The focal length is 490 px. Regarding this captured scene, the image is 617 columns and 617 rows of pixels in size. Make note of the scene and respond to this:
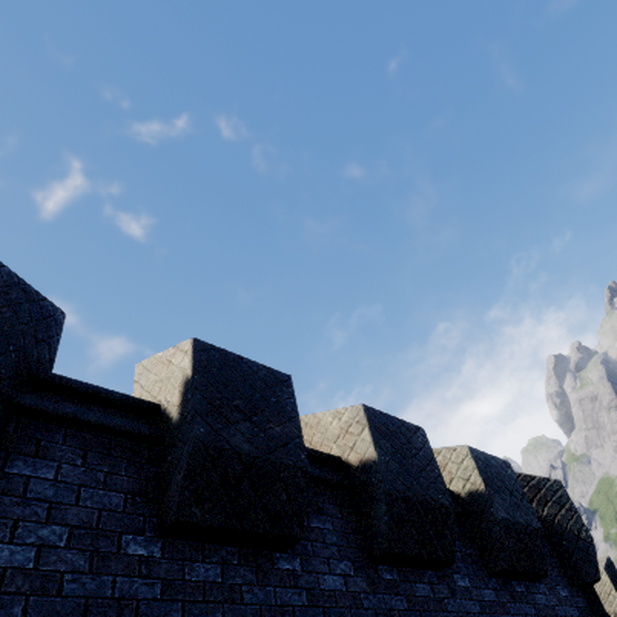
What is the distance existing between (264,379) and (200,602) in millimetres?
2141

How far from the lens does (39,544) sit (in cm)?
343

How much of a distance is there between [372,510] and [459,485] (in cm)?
263

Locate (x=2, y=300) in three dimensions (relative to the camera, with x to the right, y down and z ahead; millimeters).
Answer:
(-2436, -60, 3983)

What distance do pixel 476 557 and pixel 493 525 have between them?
0.51 metres

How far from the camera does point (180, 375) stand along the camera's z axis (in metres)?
4.85

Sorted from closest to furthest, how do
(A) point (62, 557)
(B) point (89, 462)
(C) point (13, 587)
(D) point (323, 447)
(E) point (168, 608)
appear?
(C) point (13, 587) → (A) point (62, 557) → (E) point (168, 608) → (B) point (89, 462) → (D) point (323, 447)

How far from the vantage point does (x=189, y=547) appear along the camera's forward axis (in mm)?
4146

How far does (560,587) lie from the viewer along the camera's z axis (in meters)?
8.09

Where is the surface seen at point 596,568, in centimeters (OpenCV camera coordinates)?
(505, 457, 851)

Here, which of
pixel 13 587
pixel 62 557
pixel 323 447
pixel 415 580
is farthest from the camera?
pixel 323 447

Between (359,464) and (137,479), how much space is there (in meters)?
2.84

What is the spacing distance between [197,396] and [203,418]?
220 mm

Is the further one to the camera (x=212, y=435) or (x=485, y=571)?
(x=485, y=571)

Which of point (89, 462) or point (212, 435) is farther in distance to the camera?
point (212, 435)

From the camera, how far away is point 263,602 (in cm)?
428

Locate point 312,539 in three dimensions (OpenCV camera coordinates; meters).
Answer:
(0.05, 2.40, 5.10)

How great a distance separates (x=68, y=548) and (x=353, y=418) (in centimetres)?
373

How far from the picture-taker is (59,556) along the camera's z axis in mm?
3461

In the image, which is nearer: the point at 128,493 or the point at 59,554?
the point at 59,554

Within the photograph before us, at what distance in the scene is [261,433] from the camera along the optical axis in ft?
15.7

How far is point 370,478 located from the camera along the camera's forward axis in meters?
5.86

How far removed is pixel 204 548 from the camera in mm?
4230
